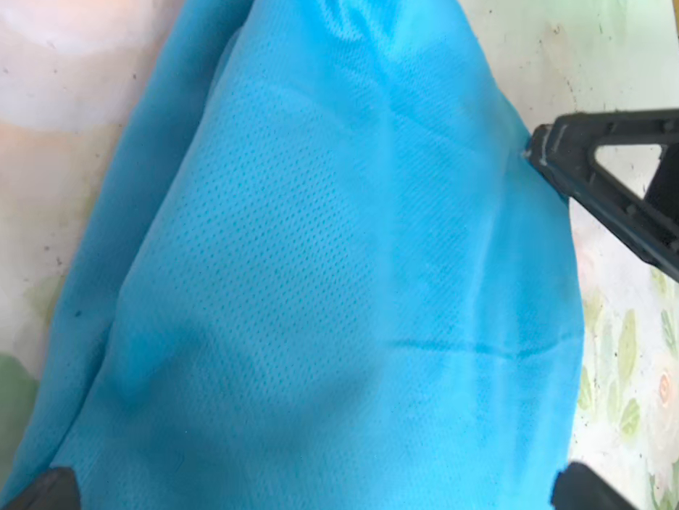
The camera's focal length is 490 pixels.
What's the distance to the fabric near column 319, row 251 from the camera position?
(A) 80 mm
(B) 128 mm
(C) 50 mm
(B)
What's the distance to the spot at pixel column 203, row 339 from the camera position?
(A) 203 mm
(B) 62 mm
(C) 35 mm
(D) 112 mm
(D)
What's the distance to the spot at pixel column 135, row 180 from the camera position?
(A) 49 mm
(B) 195 mm
(C) 77 mm
(D) 123 mm
(D)
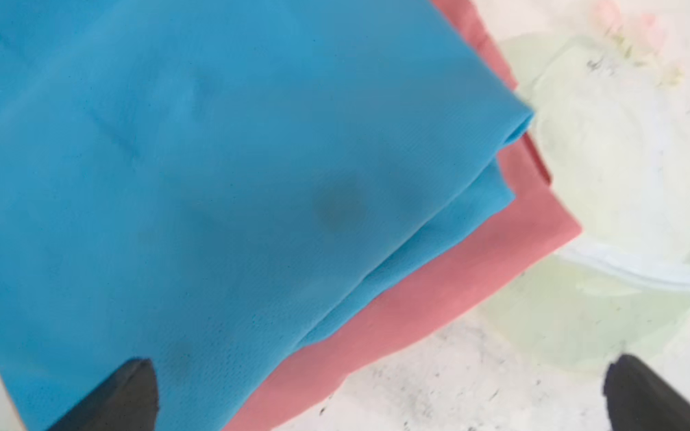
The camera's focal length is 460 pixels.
What's the distance to the pink shirt near column 404, row 290 from the camera position?
(A) 313 mm
(B) 521 mm
(C) 188 mm
(C)
What's the distance to the spot at pixel column 273, row 164 from the camera position?
(A) 70 mm
(B) 148 mm
(C) 656 mm
(D) 311 mm
(B)
What's the distance to the spot at pixel column 310, row 423 from the camera position?
(A) 1752 mm
(B) 234 mm
(C) 896 mm
(D) 458 mm
(B)
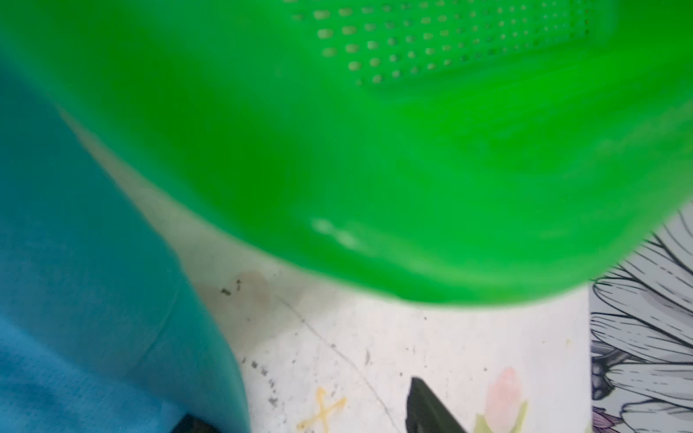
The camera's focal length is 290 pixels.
What's the distance to the spot at pixel column 555, row 305 from the camera position?
(A) 338 mm
(B) 116 mm
(C) 166 mm
(D) 236 mm
(D)
What's the distance to the spot at pixel column 86, row 389 from the camera position?
(A) 84 mm
(B) 50 mm
(A)
What's the distance to the spot at pixel column 55, row 425 from the camera position?
(A) 38 mm
(B) 166 mm
(C) 79 mm
(D) 18 mm
(C)
